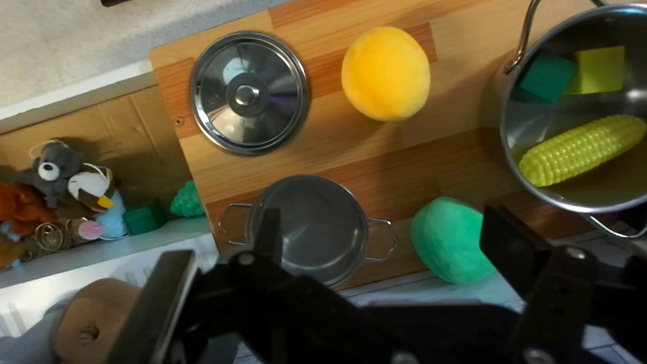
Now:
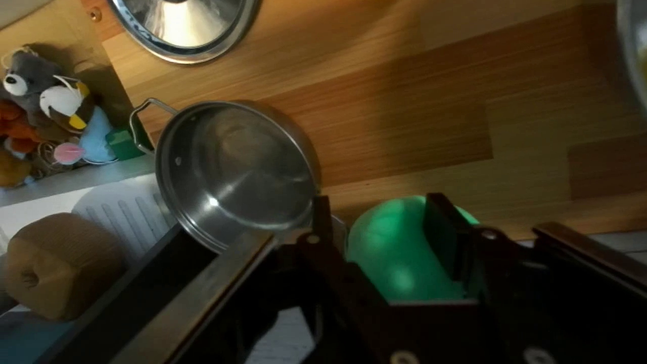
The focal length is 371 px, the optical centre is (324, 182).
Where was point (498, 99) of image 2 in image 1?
[444, 175]
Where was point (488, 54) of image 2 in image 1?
[437, 150]
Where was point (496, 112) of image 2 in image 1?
[444, 182]
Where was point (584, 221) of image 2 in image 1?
hidden
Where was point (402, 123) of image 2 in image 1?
[390, 191]
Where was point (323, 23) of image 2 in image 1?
[341, 131]
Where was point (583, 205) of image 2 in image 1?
hidden
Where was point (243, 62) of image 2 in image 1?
[284, 154]
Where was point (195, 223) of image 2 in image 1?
hidden
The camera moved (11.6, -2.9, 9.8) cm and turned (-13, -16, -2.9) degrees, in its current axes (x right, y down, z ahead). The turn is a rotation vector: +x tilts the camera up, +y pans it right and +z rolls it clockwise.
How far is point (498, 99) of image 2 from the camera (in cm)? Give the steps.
Same point in image 1: (444, 175)
Lens distortion: small
With the camera's turn undone = (444, 175) rotated by (13, 16, 2.9) degrees = (583, 91)
Disparity in x = 583 - 498 = 85 px
Pixels from centre = 583 - 324 = 259 px
Depth = (focal length × move right - pixels from centre × move ahead) / disparity = (371 × 11.6 - 259 × 9.8) / 85 = (4303.6 - 2538.2) / 85 = 1765.4 / 85 = 20.8 cm
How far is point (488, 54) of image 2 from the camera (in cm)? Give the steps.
Same point in image 1: (437, 150)
Lens distortion: small
With the camera's turn undone = (437, 150) rotated by (13, 16, 2.9) degrees = (579, 60)
Disparity in x = 579 - 488 = 91 px
Pixels from centre = 579 - 324 = 255 px
Depth = (focal length × move right - pixels from centre × move ahead) / disparity = (371 × 11.6 - 255 × 9.8) / 91 = (4303.6 - 2499) / 91 = 1804.6 / 91 = 19.8 cm
